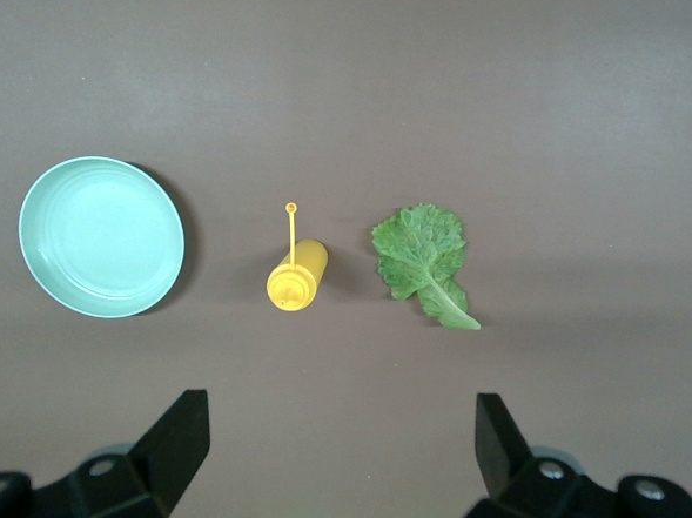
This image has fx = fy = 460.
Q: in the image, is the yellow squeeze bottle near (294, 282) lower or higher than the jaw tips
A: Higher
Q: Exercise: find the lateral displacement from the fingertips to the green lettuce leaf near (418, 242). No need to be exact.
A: Right: 0.07 m
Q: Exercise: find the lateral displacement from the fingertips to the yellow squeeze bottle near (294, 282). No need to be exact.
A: Left: 0.06 m
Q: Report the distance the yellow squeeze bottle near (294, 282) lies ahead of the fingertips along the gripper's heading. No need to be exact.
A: Approximately 0.26 m
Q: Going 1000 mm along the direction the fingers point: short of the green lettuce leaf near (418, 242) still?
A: Nope
